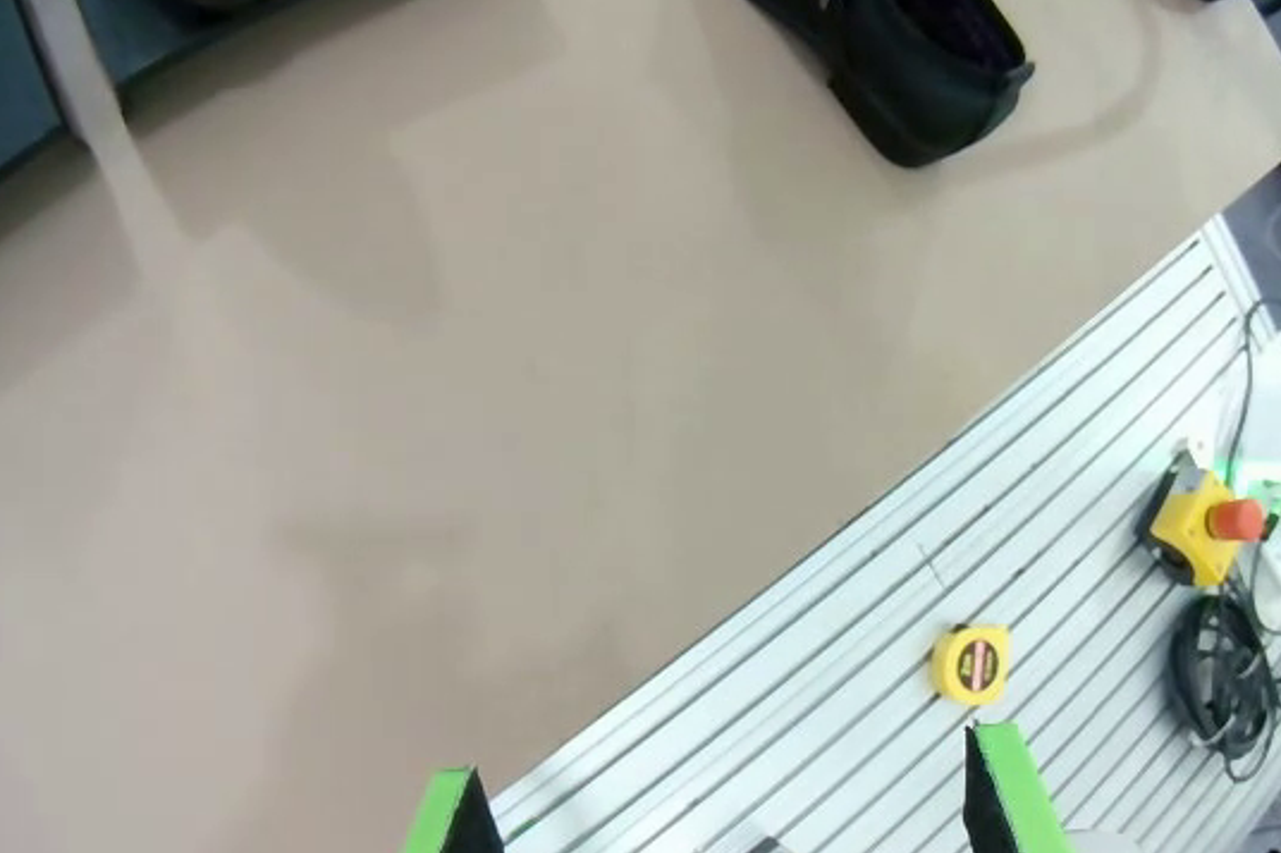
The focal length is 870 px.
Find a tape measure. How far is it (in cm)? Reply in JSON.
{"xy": [969, 658], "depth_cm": 62.2}
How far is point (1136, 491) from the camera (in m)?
0.71
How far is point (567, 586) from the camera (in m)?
0.40
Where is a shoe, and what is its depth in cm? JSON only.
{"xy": [921, 53], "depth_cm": 39.1}
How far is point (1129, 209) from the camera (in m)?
0.54
